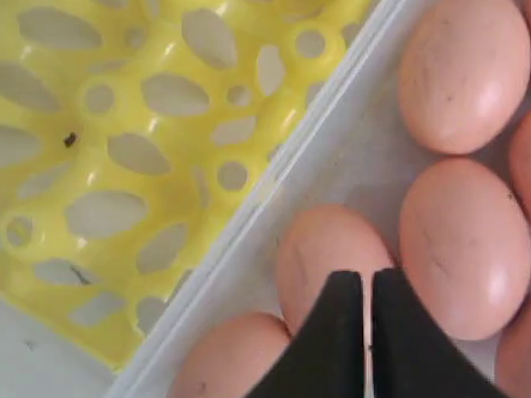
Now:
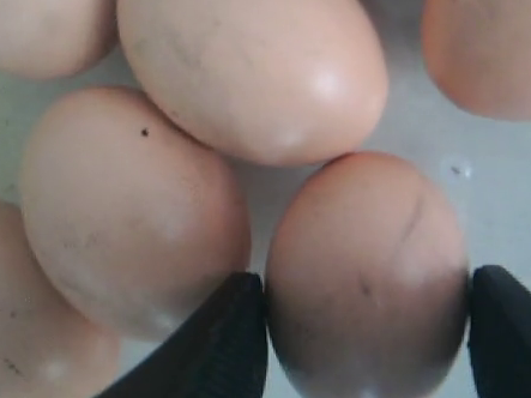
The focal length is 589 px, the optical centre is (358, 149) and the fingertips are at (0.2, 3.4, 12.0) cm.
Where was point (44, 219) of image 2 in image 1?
[442, 221]
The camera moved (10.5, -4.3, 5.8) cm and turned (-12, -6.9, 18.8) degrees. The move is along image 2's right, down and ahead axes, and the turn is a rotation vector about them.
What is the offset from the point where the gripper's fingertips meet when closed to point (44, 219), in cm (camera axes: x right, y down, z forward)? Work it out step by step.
Same point in image 1: (442, 221)
Lens distortion: small
Corrected for the turn = (442, 221) rotated by (12, 6.9, -18.8) degrees = (514, 56)
Shift in x = 514 − 44 = 470 px
Pixels from centre = 514 − 358 = 156 px
Depth = (focal length × move right − pixels from centre × move ahead) ÷ shift = (589 × 10.5 − 156 × 5.8) ÷ 470 = (6184.5 − 904.8) ÷ 470 = 5279.7 ÷ 470 = 11.2 cm
Right of the camera = (x − centre x) × depth ÷ focal length = (44 − 358) × 11.2 ÷ 589 = -6.0 cm
Down from the camera = (y − centre y) × depth ÷ focal length = (219 − 149) × 11.2 ÷ 589 = 1.3 cm
From the fingertips = (right, down, depth) − fingertips = (-6.0, 1.3, 11.2) − (0.2, 3.4, 12.0) = (-6.2, -2.1, -0.8) cm
If I closed now, would that point be between the fingertips? no
